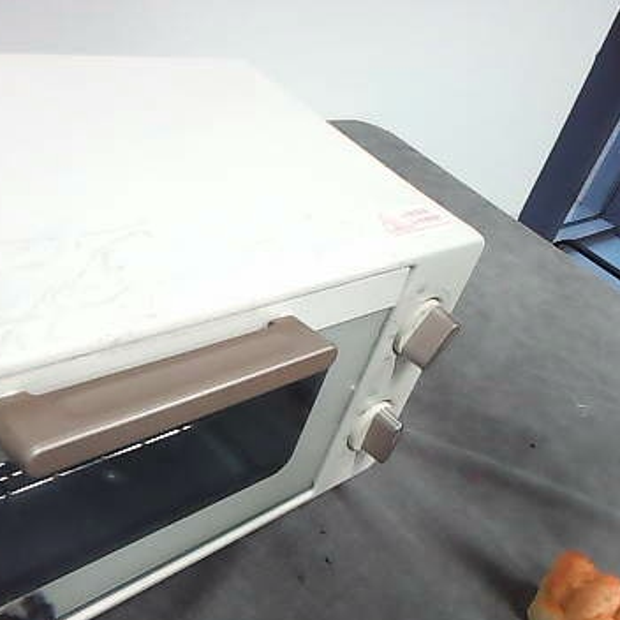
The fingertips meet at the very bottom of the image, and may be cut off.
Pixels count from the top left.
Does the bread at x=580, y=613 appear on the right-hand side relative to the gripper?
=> yes
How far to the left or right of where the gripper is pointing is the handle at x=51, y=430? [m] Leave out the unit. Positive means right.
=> -0.090
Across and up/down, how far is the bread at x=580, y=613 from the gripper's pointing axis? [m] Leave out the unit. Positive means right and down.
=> (0.135, 0.206)
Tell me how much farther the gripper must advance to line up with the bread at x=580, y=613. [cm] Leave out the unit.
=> 30.6
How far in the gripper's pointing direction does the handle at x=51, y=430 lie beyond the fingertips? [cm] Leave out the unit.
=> 11.5
